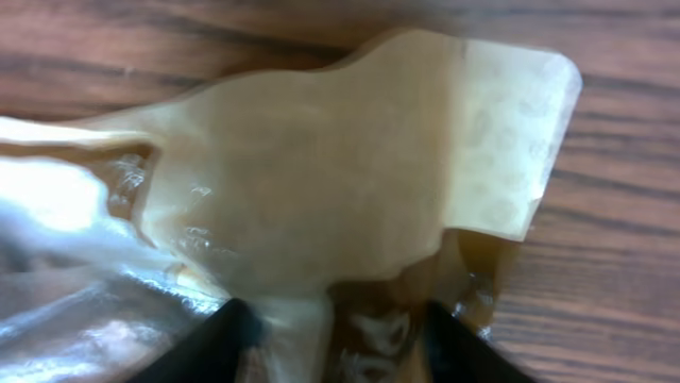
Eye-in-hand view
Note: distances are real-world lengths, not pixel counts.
The point at x=390, y=34 and the point at x=439, y=48 are 1.1 cm apart.
From the point at x=627, y=136 to the point at x=498, y=364 it is 5.9 cm.
The camera is separated from the point at x=502, y=309 by 9.6 cm.
Of the point at x=605, y=320 and the point at x=390, y=34, the one in front from the camera's view is the point at x=390, y=34.
Comparing how far the point at x=434, y=293 and the point at x=498, y=364 are from the camera, the farther is the point at x=434, y=293.
The point at x=627, y=136 appears at a camera distance of 7.7 cm.
